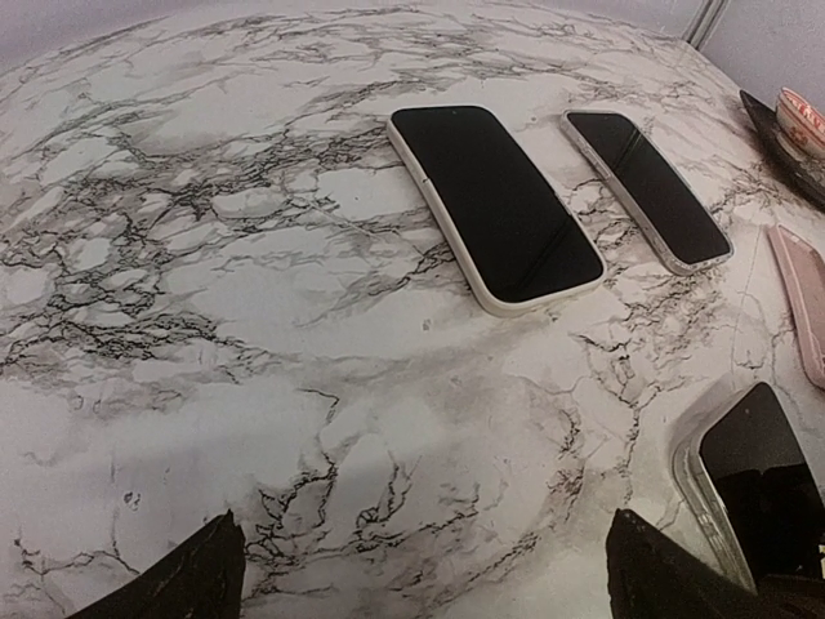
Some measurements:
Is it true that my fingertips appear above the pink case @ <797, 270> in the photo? no
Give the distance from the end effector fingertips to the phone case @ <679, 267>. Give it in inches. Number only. 8.8
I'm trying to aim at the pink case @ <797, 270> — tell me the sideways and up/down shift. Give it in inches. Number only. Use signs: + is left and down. [-12.4, -0.5]
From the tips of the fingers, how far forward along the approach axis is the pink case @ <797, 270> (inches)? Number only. 7.9
